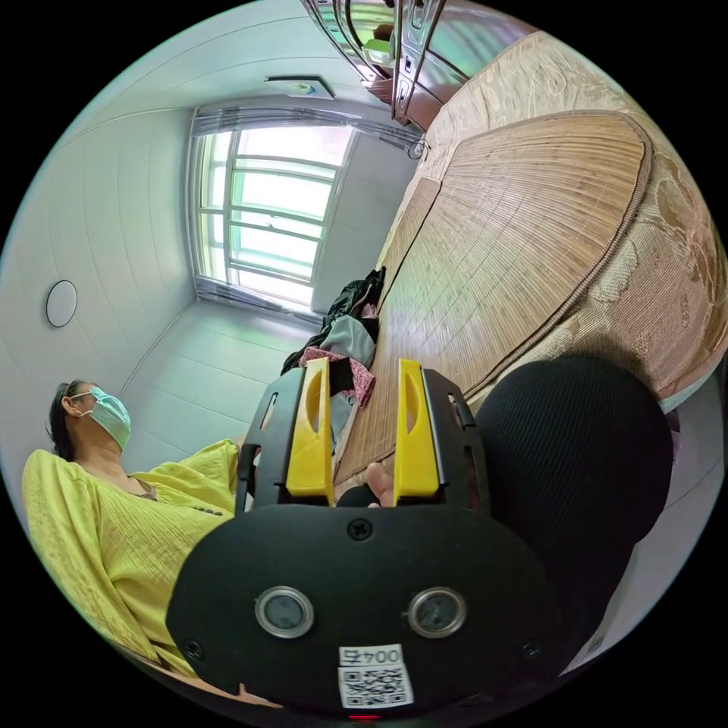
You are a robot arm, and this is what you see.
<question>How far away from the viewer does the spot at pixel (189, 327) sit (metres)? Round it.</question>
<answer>2.5 m.</answer>
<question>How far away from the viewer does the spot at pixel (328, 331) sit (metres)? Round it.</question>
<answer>1.2 m.</answer>
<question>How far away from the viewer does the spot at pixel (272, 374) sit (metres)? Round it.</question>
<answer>2.6 m.</answer>
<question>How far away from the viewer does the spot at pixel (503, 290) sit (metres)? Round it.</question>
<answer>0.2 m.</answer>
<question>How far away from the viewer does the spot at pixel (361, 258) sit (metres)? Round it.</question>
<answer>2.4 m.</answer>
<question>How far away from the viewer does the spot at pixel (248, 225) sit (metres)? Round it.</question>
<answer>2.2 m.</answer>
